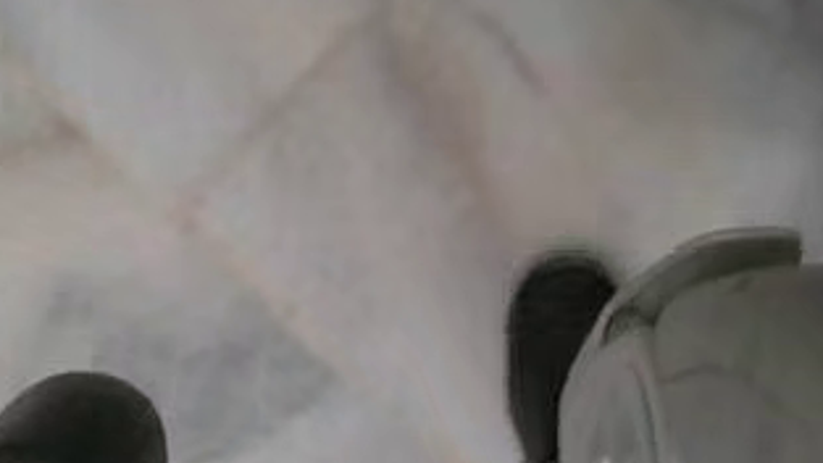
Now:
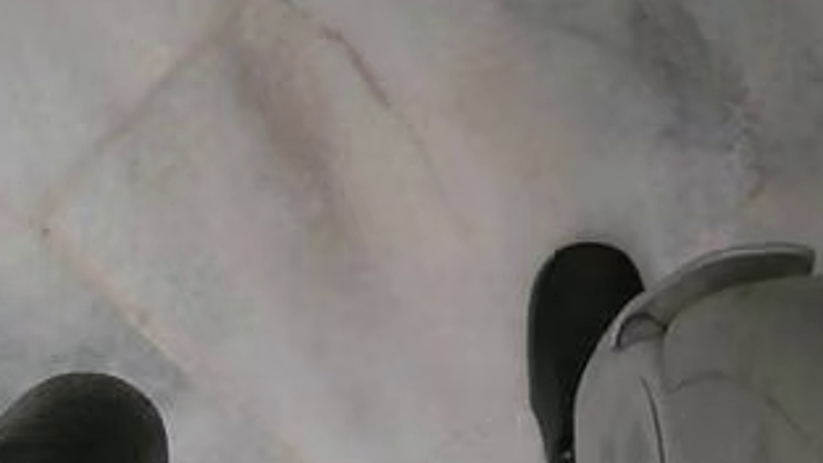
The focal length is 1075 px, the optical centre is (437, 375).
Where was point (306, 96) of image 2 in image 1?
[458, 84]
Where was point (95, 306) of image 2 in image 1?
[242, 300]
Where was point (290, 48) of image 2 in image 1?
[442, 35]
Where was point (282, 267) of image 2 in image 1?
[433, 259]
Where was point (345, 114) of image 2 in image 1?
[499, 102]
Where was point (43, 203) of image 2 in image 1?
[188, 197]
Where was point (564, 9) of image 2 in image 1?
out of view
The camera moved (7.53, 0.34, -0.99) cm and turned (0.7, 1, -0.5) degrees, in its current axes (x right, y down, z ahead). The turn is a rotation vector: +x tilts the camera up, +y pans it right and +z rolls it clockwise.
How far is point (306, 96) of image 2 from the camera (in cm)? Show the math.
In image 1: (458, 84)
Lens distortion: small
Without the rotation = (458, 84) rotated by (-0.7, -1, 0.5) degrees = (442, 98)
Shift in x = 442 - 306 = 136 px
Pixels from centre = 442 - 437 = 5 px
Depth = (focal length · move right - pixels from centre · move ahead) / shift = (1075 · 7.53 - 5 · (-0.99)) / 136 = (8094.75 - (-4.95)) / 136 = 8099.7 / 136 = 59.6 cm
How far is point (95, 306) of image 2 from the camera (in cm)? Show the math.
In image 1: (242, 300)
Lens distortion: small
Without the rotation = (242, 300) rotated by (-0.7, -1, 0.5) degrees = (223, 311)
Shift in x = 223 - 95 = 128 px
Pixels from centre = 223 - 437 = -214 px
Depth = (focal length · move right - pixels from centre · move ahead) / shift = (1075 · 7.53 - (-214) · (-0.99)) / 128 = (8094.75 - 211.86) / 128 = 7882.89 / 128 = 61.6 cm
